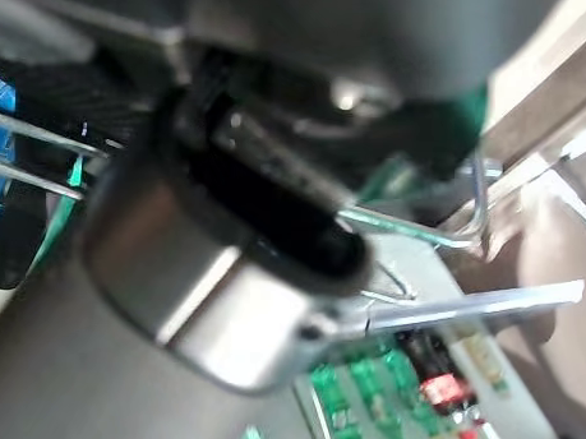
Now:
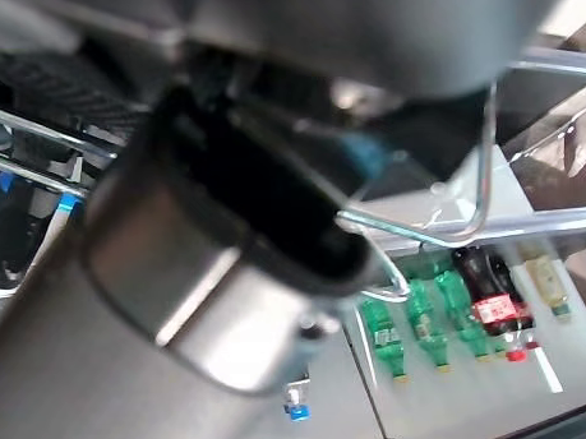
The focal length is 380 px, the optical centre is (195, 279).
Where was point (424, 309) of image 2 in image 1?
[376, 388]
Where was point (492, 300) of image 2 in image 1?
[437, 380]
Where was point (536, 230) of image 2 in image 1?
[467, 312]
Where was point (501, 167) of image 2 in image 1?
[428, 252]
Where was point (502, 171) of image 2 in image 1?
[430, 256]
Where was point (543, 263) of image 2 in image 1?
[477, 340]
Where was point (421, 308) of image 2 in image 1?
[374, 387]
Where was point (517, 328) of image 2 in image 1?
[463, 408]
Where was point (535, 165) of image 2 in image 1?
[456, 251]
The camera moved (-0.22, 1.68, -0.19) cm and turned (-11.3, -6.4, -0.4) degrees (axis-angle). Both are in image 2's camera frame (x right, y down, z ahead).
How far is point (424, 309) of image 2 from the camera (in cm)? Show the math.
In image 1: (376, 388)
Lens distortion: small
Corrected for the turn = (376, 388) rotated by (11.3, 6.4, 0.4) degrees = (423, 316)
Parallax in y = 316 - 309 = 7 px, too small to triangulate
Depth by eye ≈ 88.4 cm
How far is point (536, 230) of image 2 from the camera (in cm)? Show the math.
In image 1: (467, 312)
Lens distortion: small
Corrected for the turn = (467, 312) rotated by (11.3, 6.4, 0.4) degrees = (538, 239)
Parallax in y = 239 - 230 = 9 px, too small to triangulate
Depth by eye ≈ 74.5 cm
